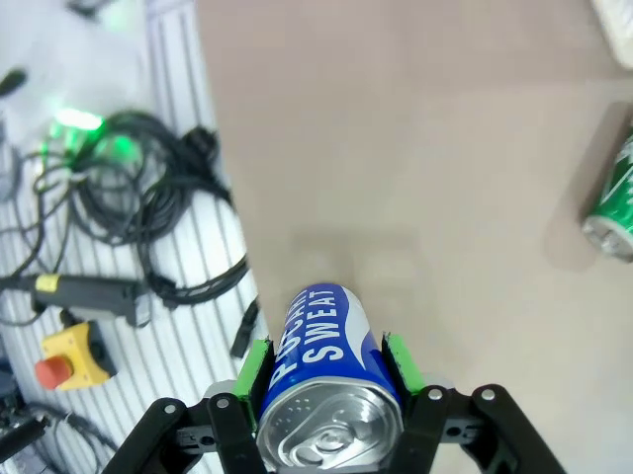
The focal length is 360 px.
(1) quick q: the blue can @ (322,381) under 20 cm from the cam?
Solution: yes
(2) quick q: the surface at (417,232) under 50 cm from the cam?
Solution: yes
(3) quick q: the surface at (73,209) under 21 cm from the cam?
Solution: no
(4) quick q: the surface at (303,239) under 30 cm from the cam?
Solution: yes
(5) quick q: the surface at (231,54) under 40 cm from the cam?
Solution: yes
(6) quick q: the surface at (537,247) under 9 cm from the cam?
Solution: no
